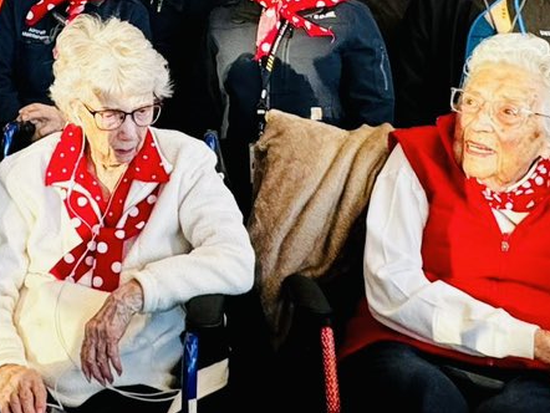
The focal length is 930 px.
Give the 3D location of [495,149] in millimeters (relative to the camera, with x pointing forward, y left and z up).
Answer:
(2059, -470, 123)

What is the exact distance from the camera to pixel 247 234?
205 centimetres

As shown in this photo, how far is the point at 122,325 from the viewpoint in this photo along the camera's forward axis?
1.81 meters

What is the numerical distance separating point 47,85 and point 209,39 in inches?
19.4

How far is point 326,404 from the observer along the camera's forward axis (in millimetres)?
1879

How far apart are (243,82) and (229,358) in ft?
2.96

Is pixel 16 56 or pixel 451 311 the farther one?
pixel 16 56

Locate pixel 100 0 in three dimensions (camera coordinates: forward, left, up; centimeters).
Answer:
(263, 50, 59)

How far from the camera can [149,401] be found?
6.18ft

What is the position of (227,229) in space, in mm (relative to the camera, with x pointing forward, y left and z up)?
(2017, 105, -49)

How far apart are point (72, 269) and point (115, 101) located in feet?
1.24

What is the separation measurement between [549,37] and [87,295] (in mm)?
1595

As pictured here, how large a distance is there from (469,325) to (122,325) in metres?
0.71

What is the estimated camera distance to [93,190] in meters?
2.04

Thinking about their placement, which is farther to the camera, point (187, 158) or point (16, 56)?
point (16, 56)

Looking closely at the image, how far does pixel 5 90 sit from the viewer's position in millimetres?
2580

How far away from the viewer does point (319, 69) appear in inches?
104

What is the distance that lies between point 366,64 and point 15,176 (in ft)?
3.64

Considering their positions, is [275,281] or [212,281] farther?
[275,281]

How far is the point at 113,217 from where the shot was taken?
2031mm

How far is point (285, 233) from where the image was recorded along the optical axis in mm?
2245
